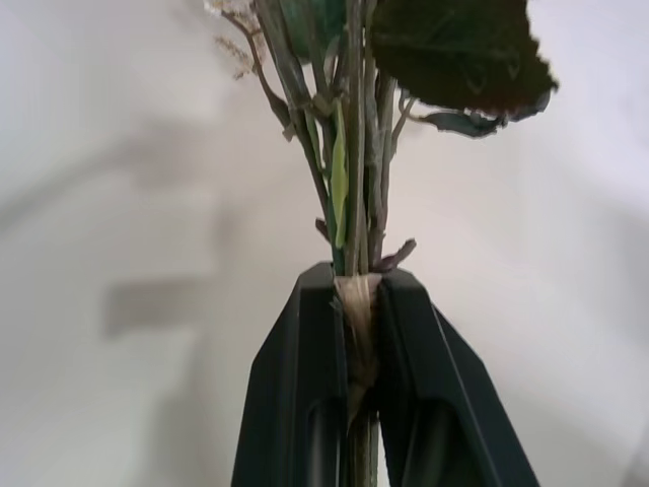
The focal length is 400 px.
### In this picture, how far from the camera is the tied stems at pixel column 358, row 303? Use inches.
3.1 inches

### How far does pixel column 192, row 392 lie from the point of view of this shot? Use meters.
0.122 meters

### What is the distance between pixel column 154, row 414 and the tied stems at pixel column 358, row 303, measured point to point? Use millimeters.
78 millimeters

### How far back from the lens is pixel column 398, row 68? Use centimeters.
8.2 centimeters

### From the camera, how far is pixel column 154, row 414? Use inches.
4.6 inches

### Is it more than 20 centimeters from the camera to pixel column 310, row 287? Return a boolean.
false

